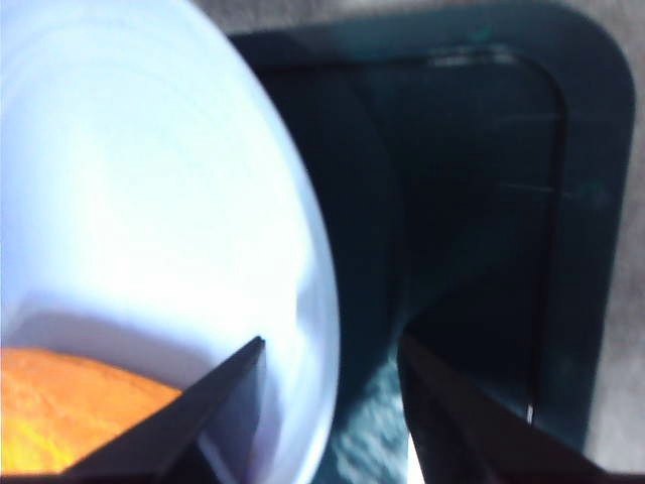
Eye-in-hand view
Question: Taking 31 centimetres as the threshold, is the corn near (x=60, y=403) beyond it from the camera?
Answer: No

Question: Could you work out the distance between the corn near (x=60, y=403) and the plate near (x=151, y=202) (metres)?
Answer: Roughly 0.071 metres

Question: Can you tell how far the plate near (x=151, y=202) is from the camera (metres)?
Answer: Roughly 0.155 metres

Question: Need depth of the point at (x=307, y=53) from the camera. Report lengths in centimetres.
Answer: Roughly 12.3 centimetres

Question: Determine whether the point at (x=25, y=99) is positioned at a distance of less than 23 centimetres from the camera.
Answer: Yes

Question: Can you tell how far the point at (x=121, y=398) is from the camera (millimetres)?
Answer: Roughly 146 millimetres

